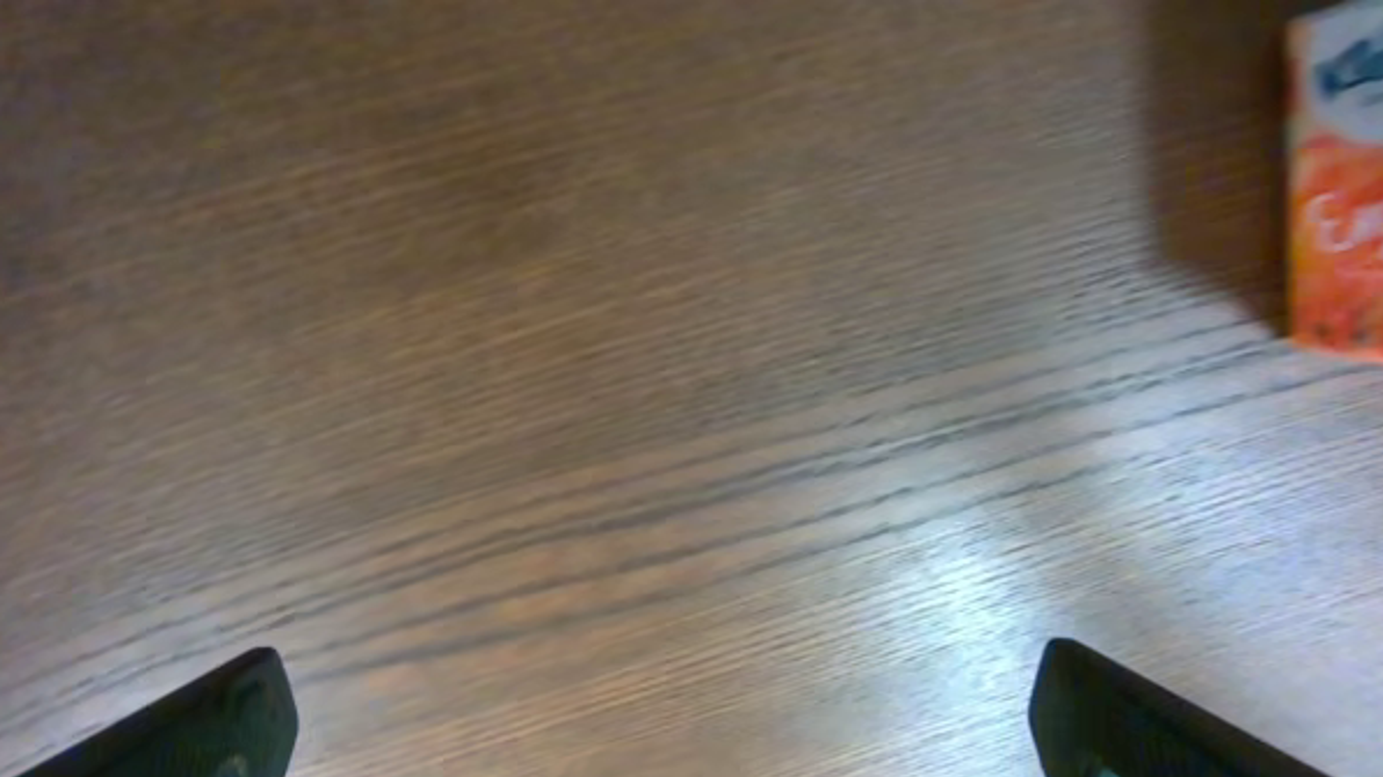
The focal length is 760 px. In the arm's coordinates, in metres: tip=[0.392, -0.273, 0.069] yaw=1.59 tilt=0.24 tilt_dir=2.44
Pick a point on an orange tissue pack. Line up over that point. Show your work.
Orange tissue pack: at (1349, 38)
Going straight down, the gripper lands at: (609, 478)
Error right in the image ≈ 0.152 m
Error up in the image ≈ 0.094 m
Image right, in the arm's axes = (cos(yaw), sin(yaw)) = (cos(1.59), sin(1.59)) = (-0.019, 1.000)
Image up, in the arm's axes = (-sin(yaw), cos(yaw)) = (-1.000, -0.019)
Move = error right * image right + error up * image up = 0.152 * (-0.019, 1.000) + 0.094 * (-1.000, -0.019) = (-0.097, 0.150) m
Goal = tip + move = (0.392, -0.273) + (-0.097, 0.150) = (0.295, -0.123) m
Distance to move = sqrt((-0.097)^2 + 0.150^2) = 0.179 m
Lined up to begin with (within 0.02 m)? 0.179 >= 0.02, so no
